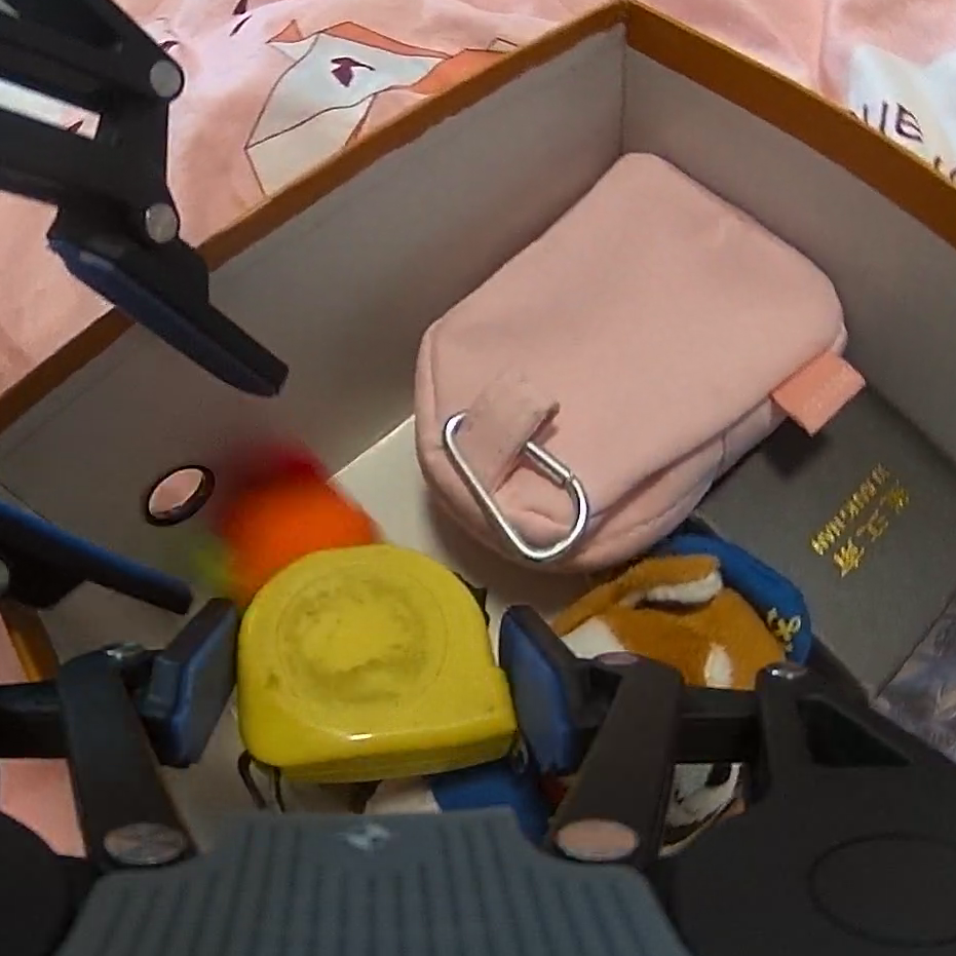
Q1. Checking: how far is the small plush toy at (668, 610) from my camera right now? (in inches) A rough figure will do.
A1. 6in

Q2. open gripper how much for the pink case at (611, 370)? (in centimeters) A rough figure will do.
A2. 8cm

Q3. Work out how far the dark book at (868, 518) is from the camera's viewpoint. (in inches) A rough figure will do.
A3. 7in

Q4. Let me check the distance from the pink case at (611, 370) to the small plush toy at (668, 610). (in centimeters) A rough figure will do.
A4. 6cm

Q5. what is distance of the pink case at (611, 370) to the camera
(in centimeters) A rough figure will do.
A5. 19cm

